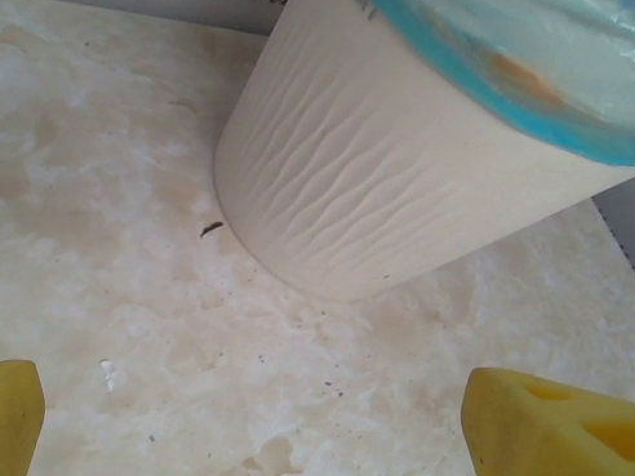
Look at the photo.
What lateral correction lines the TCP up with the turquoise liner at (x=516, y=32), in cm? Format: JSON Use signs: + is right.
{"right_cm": 10.2}
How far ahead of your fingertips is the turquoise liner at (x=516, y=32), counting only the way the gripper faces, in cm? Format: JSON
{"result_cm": 13.7}
